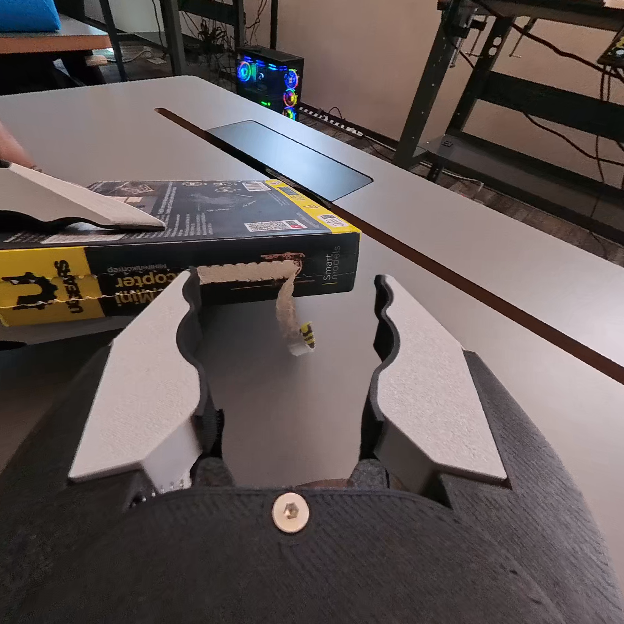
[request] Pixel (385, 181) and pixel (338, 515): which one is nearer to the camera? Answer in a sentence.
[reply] Checking pixel (385, 181) against pixel (338, 515), the one with less depth is pixel (338, 515).
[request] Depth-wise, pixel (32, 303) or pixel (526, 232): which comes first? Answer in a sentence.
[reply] Measured from the camera, the closer of pixel (32, 303) and pixel (526, 232) is pixel (32, 303).
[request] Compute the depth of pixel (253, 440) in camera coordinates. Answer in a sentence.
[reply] The range from the camera to pixel (253, 440) is 17.6 centimeters.
